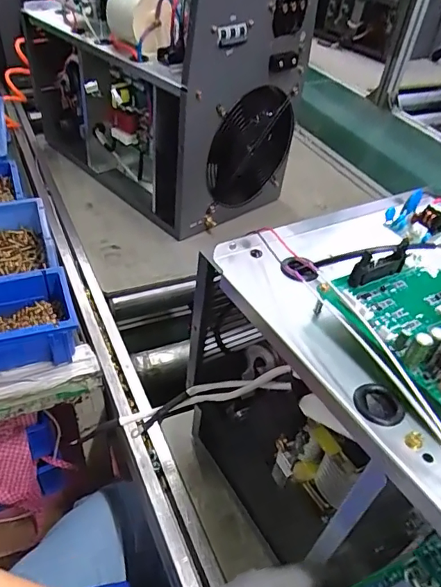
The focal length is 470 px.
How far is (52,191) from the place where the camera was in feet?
3.005

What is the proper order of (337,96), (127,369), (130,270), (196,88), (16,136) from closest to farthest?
1. (127,369)
2. (196,88)
3. (130,270)
4. (16,136)
5. (337,96)

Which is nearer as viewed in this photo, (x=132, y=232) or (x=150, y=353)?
(x=150, y=353)

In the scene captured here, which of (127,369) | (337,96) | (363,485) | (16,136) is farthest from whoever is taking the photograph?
(337,96)

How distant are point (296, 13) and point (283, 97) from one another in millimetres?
120

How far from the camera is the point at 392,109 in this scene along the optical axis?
1.357 metres

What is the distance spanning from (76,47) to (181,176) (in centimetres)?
30.1

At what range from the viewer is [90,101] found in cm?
87.4

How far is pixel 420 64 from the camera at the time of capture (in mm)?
1723

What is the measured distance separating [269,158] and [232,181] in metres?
0.080

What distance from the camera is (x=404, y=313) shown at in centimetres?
32.4

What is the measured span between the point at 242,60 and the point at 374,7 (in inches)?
50.77

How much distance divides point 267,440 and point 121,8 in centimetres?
69.9

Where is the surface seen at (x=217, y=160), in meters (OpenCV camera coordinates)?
(-0.008, -0.219, 0.810)

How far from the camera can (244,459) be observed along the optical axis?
500mm

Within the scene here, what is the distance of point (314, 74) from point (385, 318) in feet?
4.583

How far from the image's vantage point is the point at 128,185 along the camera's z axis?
969mm

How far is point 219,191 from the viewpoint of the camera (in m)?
0.871

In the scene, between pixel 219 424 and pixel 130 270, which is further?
pixel 130 270

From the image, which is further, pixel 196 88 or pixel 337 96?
pixel 337 96

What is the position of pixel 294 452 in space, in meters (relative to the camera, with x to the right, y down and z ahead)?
(0.065, 0.141, 0.412)

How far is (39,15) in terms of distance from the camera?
2.943ft

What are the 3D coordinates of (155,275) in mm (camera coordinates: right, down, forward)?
(-103, -28, 739)
